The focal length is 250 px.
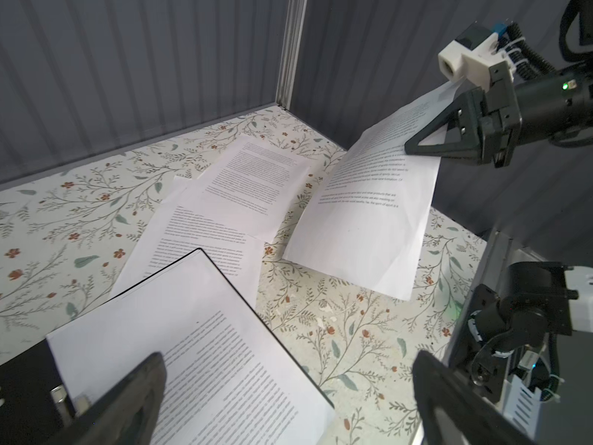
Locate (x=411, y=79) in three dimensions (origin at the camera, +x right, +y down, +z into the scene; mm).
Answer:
(278, -324, 618)

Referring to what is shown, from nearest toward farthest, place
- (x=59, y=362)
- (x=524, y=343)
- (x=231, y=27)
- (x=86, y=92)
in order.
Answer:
(x=59, y=362)
(x=524, y=343)
(x=86, y=92)
(x=231, y=27)

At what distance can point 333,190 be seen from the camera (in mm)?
398

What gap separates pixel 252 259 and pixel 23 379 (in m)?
0.306

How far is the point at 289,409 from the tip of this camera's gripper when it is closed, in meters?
0.272

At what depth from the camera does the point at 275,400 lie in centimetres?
31.2

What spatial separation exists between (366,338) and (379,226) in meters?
0.180

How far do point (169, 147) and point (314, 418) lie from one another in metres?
0.581

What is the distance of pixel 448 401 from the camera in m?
0.075

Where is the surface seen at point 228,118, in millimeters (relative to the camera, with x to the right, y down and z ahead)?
(-200, -282, 721)

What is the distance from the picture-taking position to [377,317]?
0.418 m

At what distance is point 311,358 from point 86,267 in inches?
14.23

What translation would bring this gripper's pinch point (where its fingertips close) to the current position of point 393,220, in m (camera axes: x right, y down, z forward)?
(0.123, -0.054, 0.219)

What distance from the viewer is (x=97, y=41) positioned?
44.2 centimetres

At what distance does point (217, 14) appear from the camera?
1.879ft

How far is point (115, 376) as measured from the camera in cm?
29.0

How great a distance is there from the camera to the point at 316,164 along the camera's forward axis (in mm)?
662

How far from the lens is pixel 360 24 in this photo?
2.085 ft

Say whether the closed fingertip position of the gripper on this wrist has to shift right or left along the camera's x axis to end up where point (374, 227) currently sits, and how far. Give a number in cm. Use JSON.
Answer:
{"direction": "right", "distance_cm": 10.1}

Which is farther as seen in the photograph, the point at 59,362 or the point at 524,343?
the point at 524,343

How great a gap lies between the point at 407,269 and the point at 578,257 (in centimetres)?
55.1

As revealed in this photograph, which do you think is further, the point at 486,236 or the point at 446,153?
the point at 486,236

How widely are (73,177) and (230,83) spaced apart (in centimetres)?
44.6

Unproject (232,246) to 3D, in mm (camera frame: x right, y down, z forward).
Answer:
(-116, 40, 447)

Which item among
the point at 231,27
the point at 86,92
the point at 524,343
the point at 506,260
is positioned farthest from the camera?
the point at 231,27

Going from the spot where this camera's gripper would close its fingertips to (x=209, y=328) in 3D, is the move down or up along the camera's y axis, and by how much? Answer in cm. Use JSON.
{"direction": "down", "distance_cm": 8.9}

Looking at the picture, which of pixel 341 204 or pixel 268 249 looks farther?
pixel 268 249
